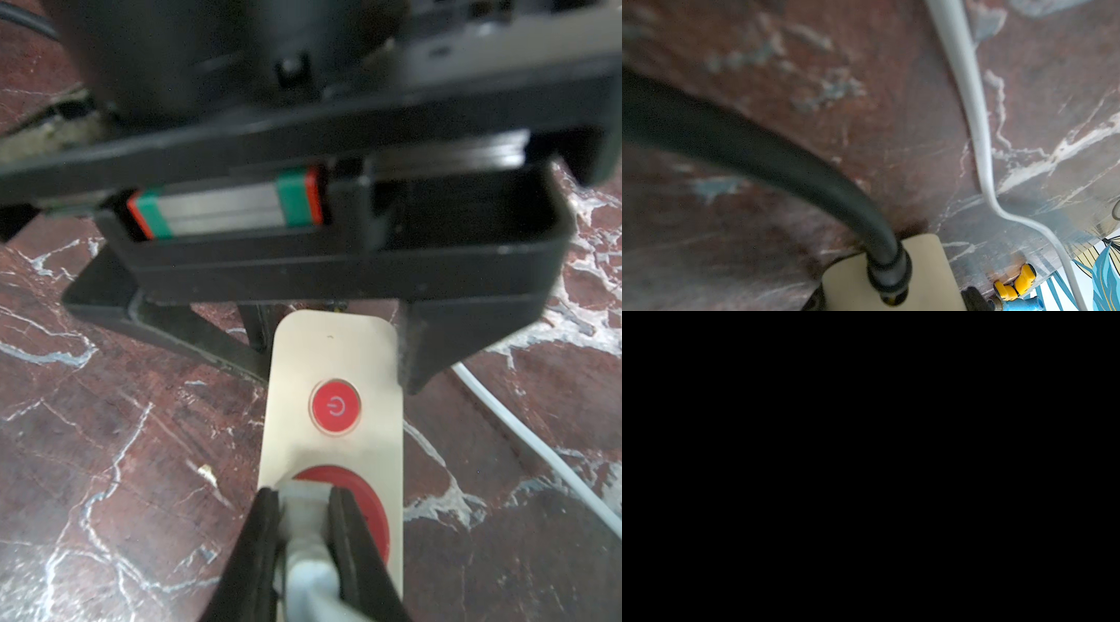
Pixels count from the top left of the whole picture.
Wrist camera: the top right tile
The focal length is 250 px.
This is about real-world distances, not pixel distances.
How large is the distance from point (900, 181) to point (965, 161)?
2.2cm

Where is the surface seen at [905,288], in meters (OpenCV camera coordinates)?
(0.011, 0.037, 0.073)

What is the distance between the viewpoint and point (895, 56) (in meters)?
0.042

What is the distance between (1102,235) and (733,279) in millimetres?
581

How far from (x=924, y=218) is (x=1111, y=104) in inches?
3.07

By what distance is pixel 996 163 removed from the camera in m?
0.080

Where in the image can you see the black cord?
(732, 143)

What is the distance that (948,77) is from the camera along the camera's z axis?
0.160 feet

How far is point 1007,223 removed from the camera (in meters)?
0.132

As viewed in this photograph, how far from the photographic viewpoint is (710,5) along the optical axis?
31 millimetres

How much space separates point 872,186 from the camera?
6.5cm

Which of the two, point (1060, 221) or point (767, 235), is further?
point (1060, 221)

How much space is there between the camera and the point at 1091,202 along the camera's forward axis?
0.181 meters

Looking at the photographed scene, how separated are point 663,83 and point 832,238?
5.5cm

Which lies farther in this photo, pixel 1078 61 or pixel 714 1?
pixel 1078 61

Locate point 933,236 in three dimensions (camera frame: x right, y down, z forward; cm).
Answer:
(2.5, 3.0, 9.4)

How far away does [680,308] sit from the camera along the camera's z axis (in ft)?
0.239

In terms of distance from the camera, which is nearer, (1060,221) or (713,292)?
(713,292)
